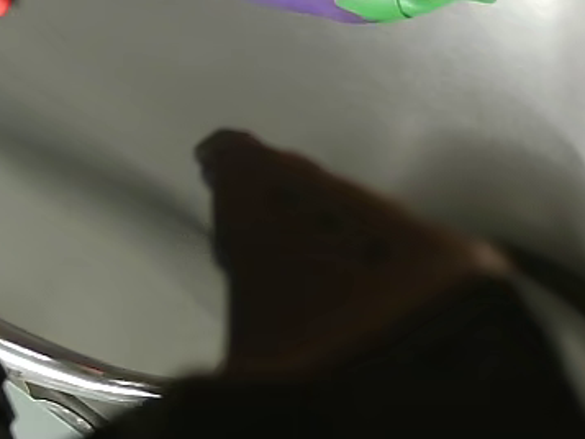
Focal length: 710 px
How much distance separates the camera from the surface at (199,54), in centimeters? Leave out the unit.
28.1
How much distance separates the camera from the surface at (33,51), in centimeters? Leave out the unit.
31.1
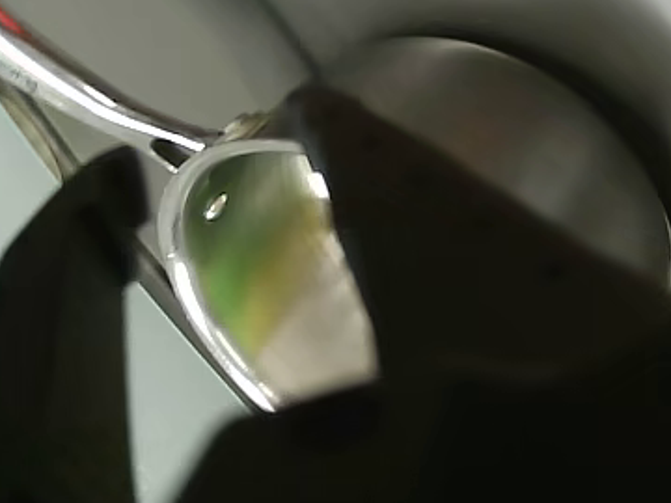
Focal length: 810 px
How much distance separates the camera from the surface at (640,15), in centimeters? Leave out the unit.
26.1
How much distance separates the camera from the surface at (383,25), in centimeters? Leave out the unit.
33.1
